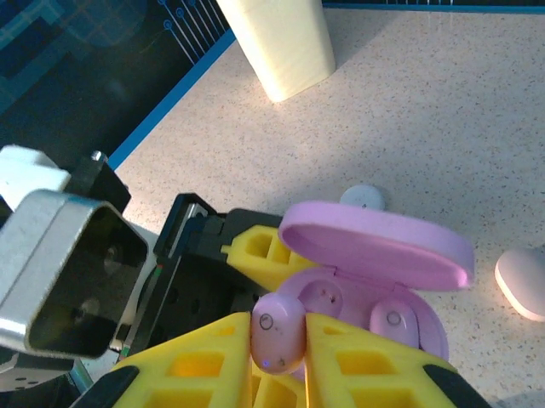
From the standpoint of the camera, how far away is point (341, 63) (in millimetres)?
529

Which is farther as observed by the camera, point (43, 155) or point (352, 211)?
point (43, 155)

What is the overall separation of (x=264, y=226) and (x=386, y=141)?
0.327m

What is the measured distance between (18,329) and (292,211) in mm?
76

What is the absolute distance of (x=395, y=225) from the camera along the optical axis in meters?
0.089

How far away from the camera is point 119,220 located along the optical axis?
10.4 centimetres

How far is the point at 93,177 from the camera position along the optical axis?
107 mm

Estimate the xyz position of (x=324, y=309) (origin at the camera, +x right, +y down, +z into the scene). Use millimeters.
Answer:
(18, 36, 117)

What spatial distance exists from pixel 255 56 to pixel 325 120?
5.32 inches

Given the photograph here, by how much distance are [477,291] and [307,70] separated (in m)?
0.374

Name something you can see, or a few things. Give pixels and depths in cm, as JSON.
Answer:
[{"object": "lavender earbud", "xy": [277, 333], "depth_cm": 8.4}]

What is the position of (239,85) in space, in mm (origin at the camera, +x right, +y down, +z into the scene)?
(-62, -223, 607)

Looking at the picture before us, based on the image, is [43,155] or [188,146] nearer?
[43,155]

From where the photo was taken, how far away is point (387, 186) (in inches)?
15.21

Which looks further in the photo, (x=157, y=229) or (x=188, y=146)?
(x=188, y=146)

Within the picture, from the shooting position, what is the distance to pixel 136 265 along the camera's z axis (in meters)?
0.119

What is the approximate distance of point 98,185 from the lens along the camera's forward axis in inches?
4.29

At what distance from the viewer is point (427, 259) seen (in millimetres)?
102
